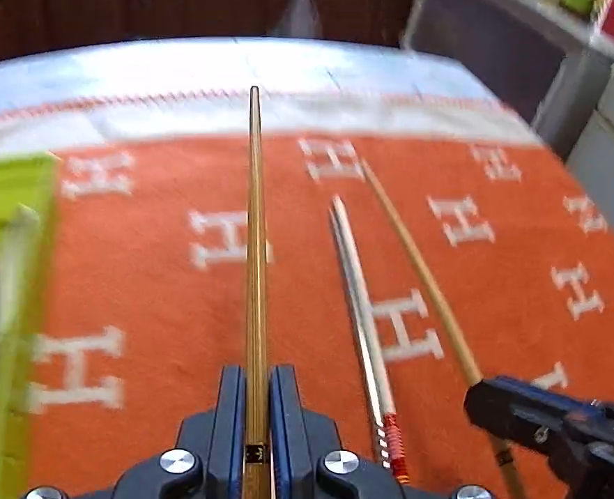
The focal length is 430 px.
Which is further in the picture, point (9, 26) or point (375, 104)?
point (9, 26)

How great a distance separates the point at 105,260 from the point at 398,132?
26.2cm

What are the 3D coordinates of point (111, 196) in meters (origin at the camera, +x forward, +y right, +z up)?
(0.252, -0.123, 0.035)

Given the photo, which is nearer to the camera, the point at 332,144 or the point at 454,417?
the point at 454,417

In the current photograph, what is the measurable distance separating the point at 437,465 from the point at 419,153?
247 mm

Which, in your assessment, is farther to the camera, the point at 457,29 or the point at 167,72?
the point at 457,29

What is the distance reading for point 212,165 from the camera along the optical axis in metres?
0.29

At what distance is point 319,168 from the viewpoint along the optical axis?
0.30 m

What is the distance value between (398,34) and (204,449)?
4.215 ft

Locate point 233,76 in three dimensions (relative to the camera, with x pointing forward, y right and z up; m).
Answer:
(0.386, -0.066, 0.168)

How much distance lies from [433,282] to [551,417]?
0.13m

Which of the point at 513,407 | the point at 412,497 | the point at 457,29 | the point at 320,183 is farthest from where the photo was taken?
the point at 457,29

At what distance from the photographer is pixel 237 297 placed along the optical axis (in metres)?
0.22

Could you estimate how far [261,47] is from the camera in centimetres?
45.1

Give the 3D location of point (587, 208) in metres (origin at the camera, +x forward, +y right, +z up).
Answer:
(0.358, 0.280, 0.043)

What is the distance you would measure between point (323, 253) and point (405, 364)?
0.08 meters

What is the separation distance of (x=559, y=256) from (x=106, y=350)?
319 millimetres

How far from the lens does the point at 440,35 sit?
0.98m

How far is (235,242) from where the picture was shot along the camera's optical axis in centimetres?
24.4

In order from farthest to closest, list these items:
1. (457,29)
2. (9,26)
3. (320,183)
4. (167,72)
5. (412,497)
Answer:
(457,29)
(9,26)
(167,72)
(320,183)
(412,497)

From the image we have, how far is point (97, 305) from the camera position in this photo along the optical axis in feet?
0.65

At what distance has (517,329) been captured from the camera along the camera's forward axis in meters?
0.24

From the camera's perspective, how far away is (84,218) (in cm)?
23.5
